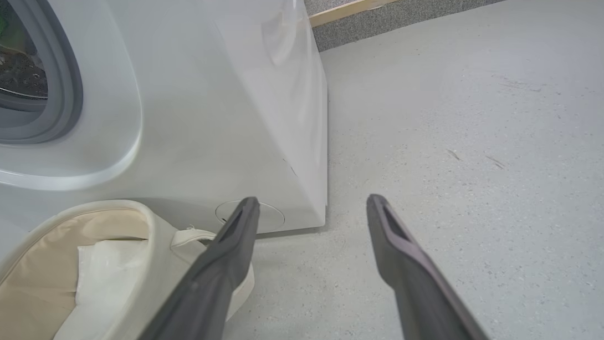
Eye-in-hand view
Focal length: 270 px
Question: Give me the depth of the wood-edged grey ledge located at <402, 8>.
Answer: 79.5 centimeters.

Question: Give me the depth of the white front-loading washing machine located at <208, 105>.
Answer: 26.7 centimeters.

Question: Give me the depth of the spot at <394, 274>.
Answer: 7.9 centimeters.

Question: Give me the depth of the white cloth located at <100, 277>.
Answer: 45.9 centimeters.

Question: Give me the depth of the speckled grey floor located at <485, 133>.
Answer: 50.8 centimeters.

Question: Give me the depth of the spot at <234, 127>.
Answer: 28.9 centimeters.

